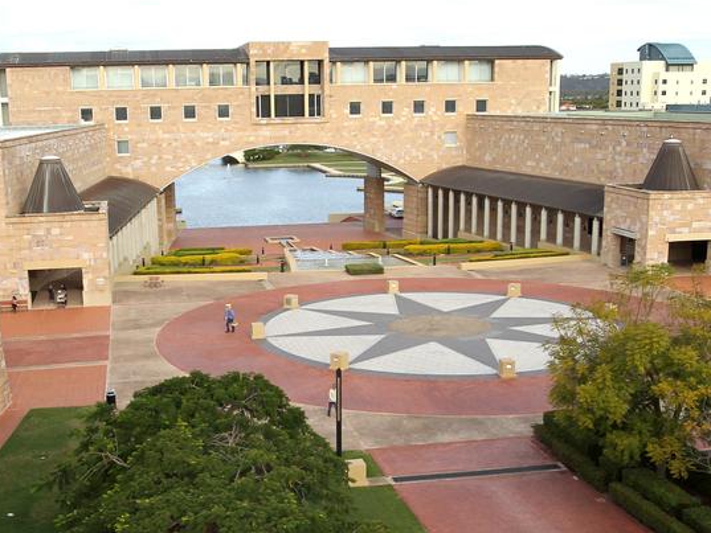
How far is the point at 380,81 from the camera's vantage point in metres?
77.9

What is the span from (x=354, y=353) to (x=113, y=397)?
12.8 meters

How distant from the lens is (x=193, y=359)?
37.7 meters

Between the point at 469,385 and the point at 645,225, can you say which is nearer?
the point at 469,385

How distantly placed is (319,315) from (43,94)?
38.5 meters

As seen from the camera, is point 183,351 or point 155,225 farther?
point 155,225

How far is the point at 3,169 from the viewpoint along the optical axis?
1822 inches

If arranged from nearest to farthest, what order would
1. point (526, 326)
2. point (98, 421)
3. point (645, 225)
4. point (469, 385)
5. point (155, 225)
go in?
1. point (98, 421)
2. point (469, 385)
3. point (526, 326)
4. point (645, 225)
5. point (155, 225)

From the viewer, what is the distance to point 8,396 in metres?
32.5

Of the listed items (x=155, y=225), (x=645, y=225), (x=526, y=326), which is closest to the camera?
(x=526, y=326)

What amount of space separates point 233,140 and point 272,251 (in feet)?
34.6

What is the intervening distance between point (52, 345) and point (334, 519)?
89.5 ft

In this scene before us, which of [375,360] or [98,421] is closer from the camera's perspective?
[98,421]

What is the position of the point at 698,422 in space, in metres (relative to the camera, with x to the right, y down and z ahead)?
(8.48, 3.86, 22.61)

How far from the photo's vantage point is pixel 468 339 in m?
40.6

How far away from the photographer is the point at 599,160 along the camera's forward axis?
2498 inches

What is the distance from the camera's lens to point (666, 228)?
52517 millimetres

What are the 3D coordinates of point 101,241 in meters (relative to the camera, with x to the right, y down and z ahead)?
(-13.34, -1.32, 48.25)

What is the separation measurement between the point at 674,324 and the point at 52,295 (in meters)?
34.0

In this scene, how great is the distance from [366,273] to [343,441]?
90.7 ft

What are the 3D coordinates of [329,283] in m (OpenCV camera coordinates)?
(-1.53, 1.00, 53.21)

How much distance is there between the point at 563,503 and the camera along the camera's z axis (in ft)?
80.0

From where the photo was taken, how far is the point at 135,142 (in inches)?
2901
